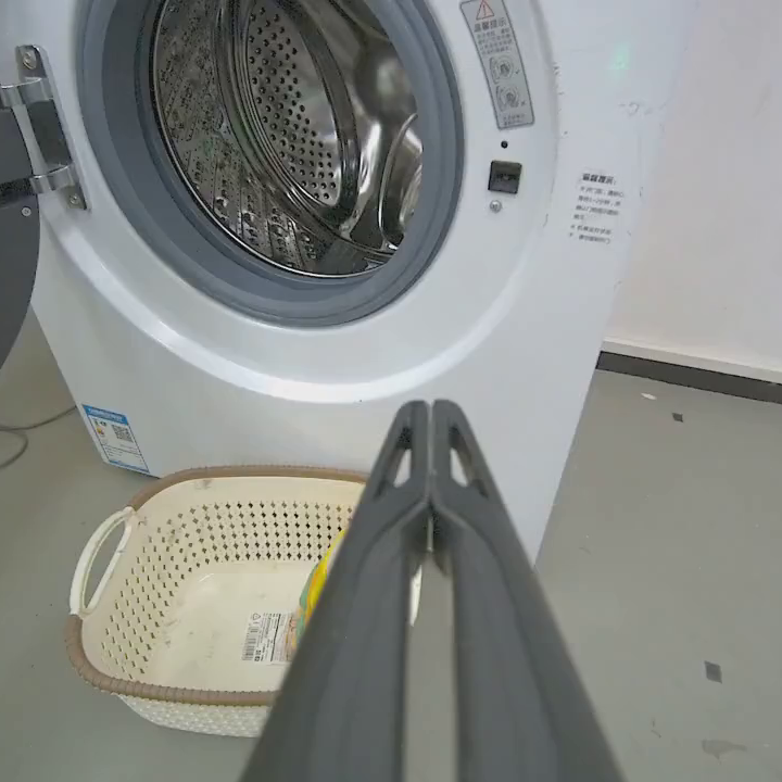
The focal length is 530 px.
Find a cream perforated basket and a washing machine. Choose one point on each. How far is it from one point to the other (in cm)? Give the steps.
Cream perforated basket: pixel (231, 528), depth ≈ 62.8 cm
Washing machine: pixel (294, 193), depth ≈ 81.8 cm
Offset across the image ≈ 46.6 cm
Depth offset = 81.8 − 62.8 = 19.0 cm
Straight-line distance = √(offset across the image² + depth offset²) = √(46.6² + 19.0²) = 50.3 cm
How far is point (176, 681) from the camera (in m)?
0.544
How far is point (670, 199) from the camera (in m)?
0.808
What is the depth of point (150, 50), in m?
0.459
